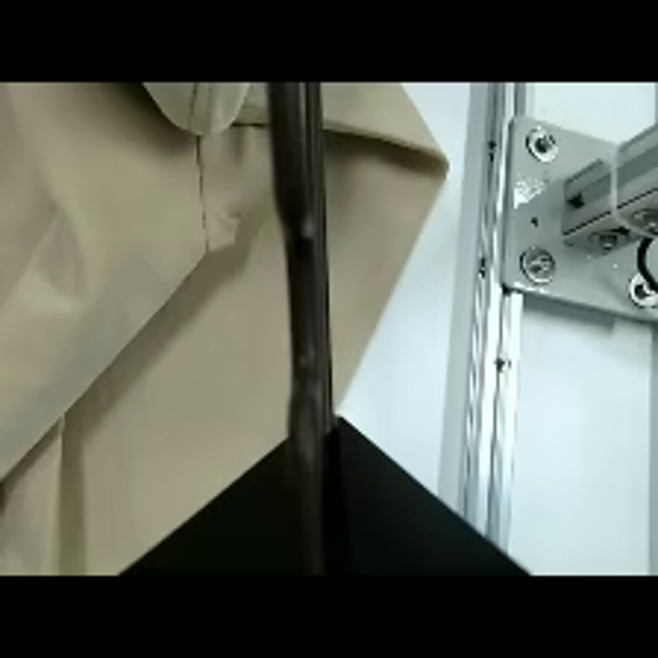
1. what depth is point (x=174, y=283) at
Report lengths in centimeters. Digits only.
30.7
2. what depth is point (x=456, y=406) at
Report lengths in centimeters. Digits only.
36.1
3. what depth is point (x=262, y=286) at
Report lengths in centimeters. Digits only.
33.9
